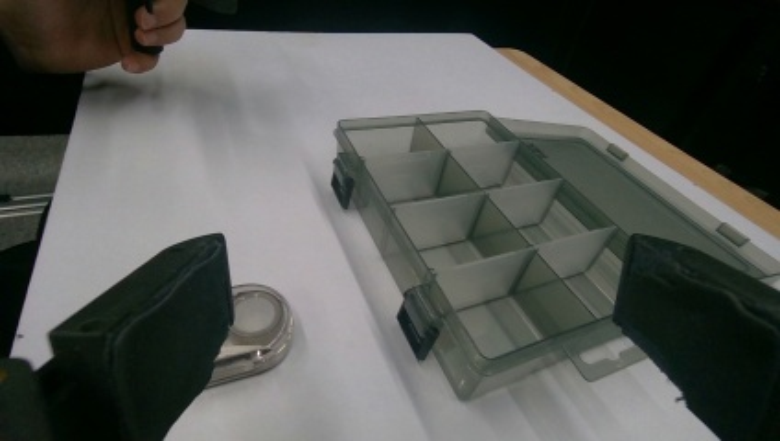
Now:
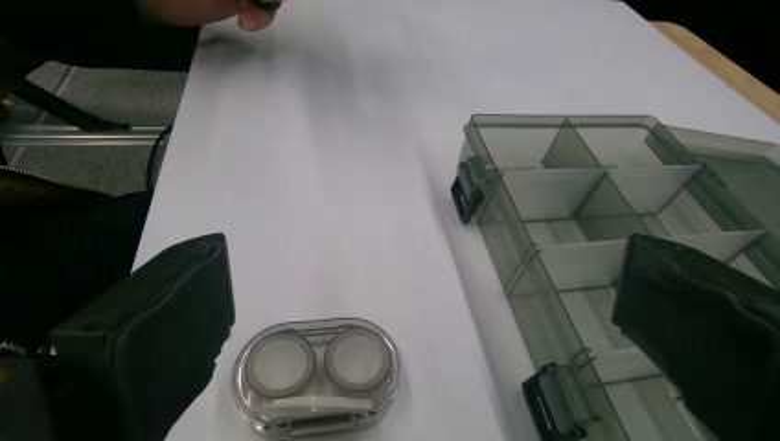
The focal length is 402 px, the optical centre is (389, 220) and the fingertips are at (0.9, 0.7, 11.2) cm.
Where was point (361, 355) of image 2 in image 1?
[257, 311]
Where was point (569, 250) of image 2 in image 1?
[420, 206]
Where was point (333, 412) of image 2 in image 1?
[234, 355]
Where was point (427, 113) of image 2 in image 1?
[309, 128]
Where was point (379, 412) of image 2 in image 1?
[275, 352]
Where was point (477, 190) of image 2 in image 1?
[347, 177]
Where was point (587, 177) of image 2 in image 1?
[435, 157]
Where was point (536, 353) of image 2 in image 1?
[403, 288]
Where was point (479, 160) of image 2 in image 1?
[347, 155]
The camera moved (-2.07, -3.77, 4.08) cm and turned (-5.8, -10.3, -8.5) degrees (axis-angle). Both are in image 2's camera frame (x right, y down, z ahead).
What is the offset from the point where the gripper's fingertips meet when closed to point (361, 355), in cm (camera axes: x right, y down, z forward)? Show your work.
In image 1: (257, 311)
Lens distortion: small
Corrected for the turn = (257, 311) rotated by (5.8, 10.3, 8.5) degrees = (326, 252)
Disparity in y = 252 - 355 = -103 px
Pixels from centre = 252 - 220 = 32 px
Depth = (focal length * move down - pixels from centre * move ahead) / disparity = (402 * (-3.77) - 32 * 4.08) / (-103) = (-1515.54 - 130.56) / (-103) = -1646.1 / (-103) = 16.0 cm
Right of the camera = (x - centre x) * depth / focal length = (361 - 389) * 16.0 / 402 = -1.1 cm
Down from the camera = (y - centre y) * depth / focal length = (355 - 220) * 16.0 / 402 = 5.4 cm
From the fingertips = (right, down, depth) - fingertips = (-1.1, 5.4, 16.0) - (0.9, 0.7, 11.2) = (-2.0, 4.7, 4.8) cm
Would the fingertips close on that exact spot? no
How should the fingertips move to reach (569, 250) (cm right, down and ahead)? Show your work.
In image 1: (420, 206)
Lens distortion: small
Corrected for the turn = (420, 206) rotated by (5.8, 10.3, 8.5) degrees = (500, 174)
Disparity in y = 174 - 250 = -76 px
Pixels from centre = 174 - 220 = -46 px
Depth = (focal length * move down - pixels from centre * move ahead) / disparity = (402 * (-3.77) - (-46) * 4.08) / (-76) = (-1515.54 - (-187.68)) / (-76) = -1327.86 / (-76) = 17.5 cm
Right of the camera = (x - centre x) * depth / focal length = (569 - 389) * 17.5 / 402 = 7.8 cm
Down from the camera = (y - centre y) * depth / focal length = (250 - 220) * 17.5 / 402 = 1.3 cm
From the fingertips = (right, down, depth) - fingertips = (7.8, 1.3, 17.5) - (0.9, 0.7, 11.2) = (6.9, 0.6, 6.3) cm
Would the fingertips close on that exact spot? no
